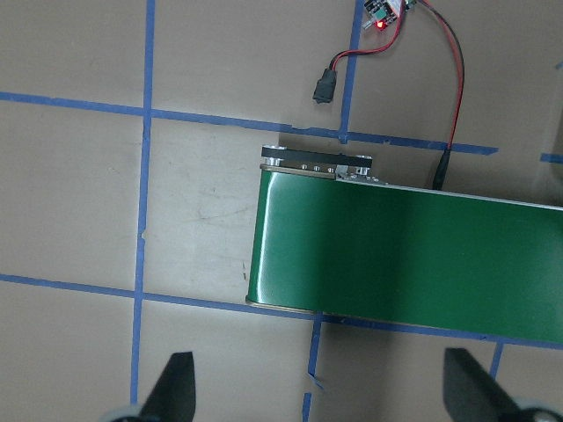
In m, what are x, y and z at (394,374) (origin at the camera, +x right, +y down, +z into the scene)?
(0.149, 0.217, 0.548)

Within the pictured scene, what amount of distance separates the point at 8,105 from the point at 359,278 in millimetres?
472

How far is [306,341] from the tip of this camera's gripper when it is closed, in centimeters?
40.2

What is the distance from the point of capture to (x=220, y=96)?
488 mm

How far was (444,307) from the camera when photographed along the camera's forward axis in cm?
45.1

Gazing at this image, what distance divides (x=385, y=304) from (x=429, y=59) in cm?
28.5

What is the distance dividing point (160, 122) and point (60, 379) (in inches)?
15.33

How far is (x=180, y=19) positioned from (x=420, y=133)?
31.2 cm

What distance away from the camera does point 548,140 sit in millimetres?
482

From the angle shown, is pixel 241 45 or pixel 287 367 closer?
pixel 241 45

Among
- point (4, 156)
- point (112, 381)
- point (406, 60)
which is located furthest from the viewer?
point (112, 381)

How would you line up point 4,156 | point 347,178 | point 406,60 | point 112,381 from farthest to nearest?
point 112,381 > point 4,156 > point 406,60 > point 347,178

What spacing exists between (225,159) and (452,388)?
40.7 centimetres

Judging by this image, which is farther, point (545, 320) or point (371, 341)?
point (371, 341)

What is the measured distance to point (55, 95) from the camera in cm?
49.7

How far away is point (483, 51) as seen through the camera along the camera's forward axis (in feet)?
1.531

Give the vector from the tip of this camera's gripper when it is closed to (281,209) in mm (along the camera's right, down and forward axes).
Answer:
(-16, -61, 277)

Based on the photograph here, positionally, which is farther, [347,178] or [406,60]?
[406,60]

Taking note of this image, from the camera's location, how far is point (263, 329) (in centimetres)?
54.4

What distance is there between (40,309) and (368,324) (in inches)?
17.42

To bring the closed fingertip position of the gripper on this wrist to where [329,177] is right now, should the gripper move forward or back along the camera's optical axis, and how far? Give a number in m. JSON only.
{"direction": "forward", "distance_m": 0.269}

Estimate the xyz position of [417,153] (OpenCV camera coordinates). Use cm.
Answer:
(16.1, -7.2, 49.1)

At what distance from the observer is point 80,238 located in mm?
531

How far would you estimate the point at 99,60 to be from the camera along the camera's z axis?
486mm

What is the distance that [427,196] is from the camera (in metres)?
0.429

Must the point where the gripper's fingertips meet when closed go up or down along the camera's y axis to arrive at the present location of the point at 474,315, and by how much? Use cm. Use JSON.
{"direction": "down", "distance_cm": 5.6}

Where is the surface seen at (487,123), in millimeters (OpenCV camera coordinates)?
(241, -106, 481)
